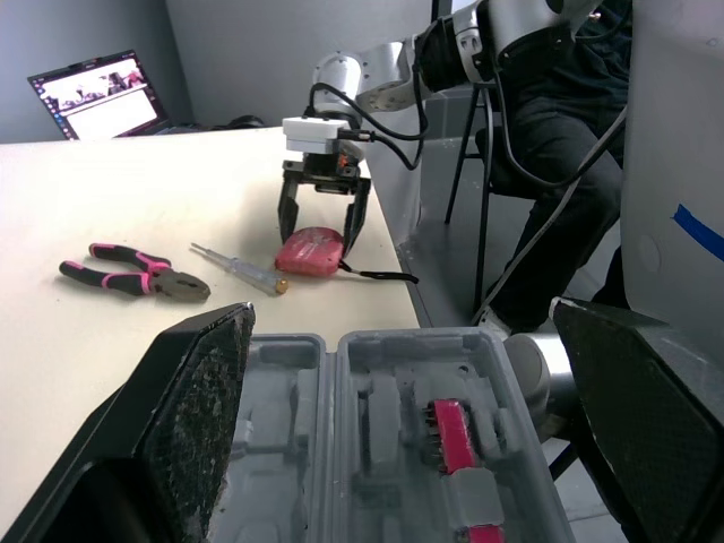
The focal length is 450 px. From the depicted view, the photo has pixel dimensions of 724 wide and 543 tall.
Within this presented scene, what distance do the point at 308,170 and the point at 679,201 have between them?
0.290m

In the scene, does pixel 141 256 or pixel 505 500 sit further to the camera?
pixel 141 256

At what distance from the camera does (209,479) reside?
74mm

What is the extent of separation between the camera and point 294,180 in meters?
0.418

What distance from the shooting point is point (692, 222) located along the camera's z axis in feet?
0.633

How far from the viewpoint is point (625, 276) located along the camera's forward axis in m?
0.246

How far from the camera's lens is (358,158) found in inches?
15.94

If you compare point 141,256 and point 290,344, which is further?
point 141,256

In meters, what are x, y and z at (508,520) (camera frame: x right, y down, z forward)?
(0.071, 0.126, 0.226)

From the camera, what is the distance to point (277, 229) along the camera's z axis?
0.470 metres

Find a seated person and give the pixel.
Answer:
(543,170)

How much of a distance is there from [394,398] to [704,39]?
0.771 feet

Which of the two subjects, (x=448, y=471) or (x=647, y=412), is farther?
(x=448, y=471)

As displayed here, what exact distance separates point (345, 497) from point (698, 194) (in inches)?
8.65

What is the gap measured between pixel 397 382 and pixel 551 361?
140 millimetres

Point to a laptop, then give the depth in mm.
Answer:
(103,95), 940 mm

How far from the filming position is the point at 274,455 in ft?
0.843

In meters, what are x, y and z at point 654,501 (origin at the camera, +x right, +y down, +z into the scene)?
(0.045, 0.036, 0.070)

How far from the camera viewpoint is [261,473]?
250 mm
